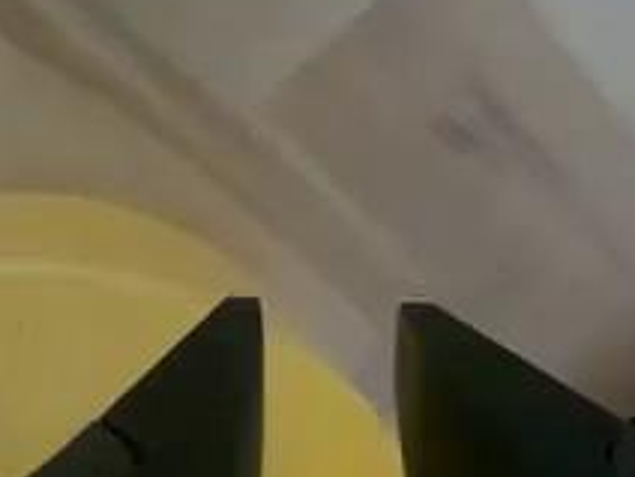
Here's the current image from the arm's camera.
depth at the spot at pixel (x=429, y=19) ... 15.9 cm
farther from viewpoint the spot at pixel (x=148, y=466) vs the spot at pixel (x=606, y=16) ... the spot at pixel (x=606, y=16)
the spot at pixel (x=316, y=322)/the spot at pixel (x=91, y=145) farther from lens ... the spot at pixel (x=316, y=322)
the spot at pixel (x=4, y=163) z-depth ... 15.4 cm
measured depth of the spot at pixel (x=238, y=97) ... 15.8 cm
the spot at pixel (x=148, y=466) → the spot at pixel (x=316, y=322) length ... 11.3 cm
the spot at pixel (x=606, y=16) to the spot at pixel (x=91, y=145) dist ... 8.9 cm
